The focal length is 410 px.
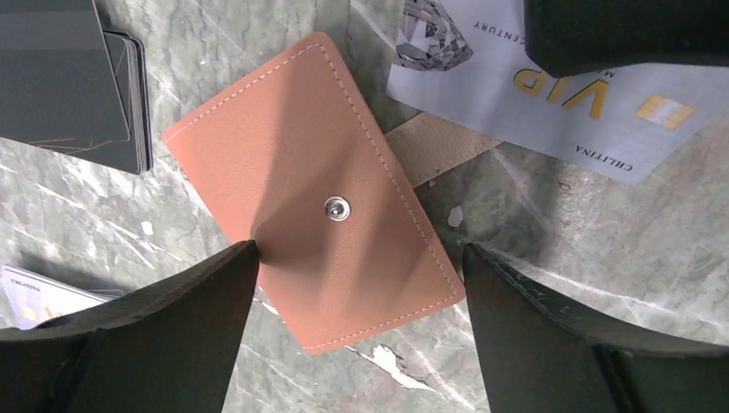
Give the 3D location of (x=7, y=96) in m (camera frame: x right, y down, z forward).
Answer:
(-0.150, -0.046, 0.172)

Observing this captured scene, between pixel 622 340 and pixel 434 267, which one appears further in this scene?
pixel 434 267

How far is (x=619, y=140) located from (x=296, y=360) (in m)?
0.169

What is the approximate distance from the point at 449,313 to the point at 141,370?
0.119 metres

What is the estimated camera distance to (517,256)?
0.482ft

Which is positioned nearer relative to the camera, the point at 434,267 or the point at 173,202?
the point at 434,267

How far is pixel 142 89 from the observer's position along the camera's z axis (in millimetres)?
160

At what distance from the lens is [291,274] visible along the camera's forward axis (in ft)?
0.505

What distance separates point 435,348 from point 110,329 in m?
0.136

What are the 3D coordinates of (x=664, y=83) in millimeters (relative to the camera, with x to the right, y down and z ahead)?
(86, -35, 112)

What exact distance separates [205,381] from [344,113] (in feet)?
0.277

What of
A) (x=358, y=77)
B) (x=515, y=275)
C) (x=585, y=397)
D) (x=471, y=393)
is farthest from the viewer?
(x=471, y=393)

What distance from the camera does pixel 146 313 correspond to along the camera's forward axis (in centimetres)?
8.1

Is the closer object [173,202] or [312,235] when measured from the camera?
[312,235]

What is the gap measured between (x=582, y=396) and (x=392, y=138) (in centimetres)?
9.7

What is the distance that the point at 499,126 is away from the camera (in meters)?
0.130

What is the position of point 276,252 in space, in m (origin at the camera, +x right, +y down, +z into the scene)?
(-0.033, 0.017, 0.151)

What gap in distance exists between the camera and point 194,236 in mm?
186

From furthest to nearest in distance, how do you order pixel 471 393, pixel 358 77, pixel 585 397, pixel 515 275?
pixel 471 393
pixel 358 77
pixel 515 275
pixel 585 397

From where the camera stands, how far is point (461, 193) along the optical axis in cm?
14.3

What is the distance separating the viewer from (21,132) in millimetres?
179

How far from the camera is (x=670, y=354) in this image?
1.72 inches

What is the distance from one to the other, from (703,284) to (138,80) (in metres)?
0.218
